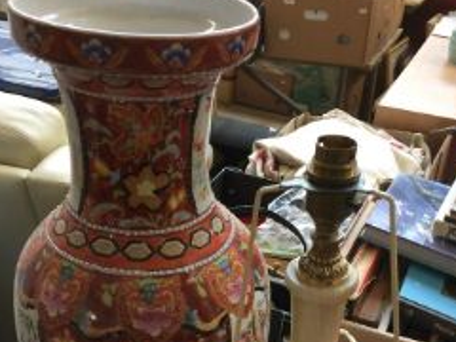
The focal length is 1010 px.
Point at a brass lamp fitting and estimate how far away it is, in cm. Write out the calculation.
Pixel: (329, 206)
Edge pixels: (322, 284), (337, 135)
Apparent size = √((337 - 322)² + (284 - 135)²) = 150 px
Real size ≈ 13.3 cm
Depth = focal length · real size / apparent size = 1010 · 13.3 / 150 = 89.6 cm
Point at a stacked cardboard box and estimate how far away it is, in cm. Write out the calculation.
Pixel: (329, 14)
Edge pixels: (266, 6), (401, 19)
Apparent size = √((401 - 266)² + (19 - 6)²) = 136 px
Real size ≈ 35.3 cm
Depth = focal length · real size / apparent size = 1010 · 35.3 / 136 = 262.2 cm
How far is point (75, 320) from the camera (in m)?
1.021
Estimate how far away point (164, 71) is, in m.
0.946
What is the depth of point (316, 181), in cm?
89.8
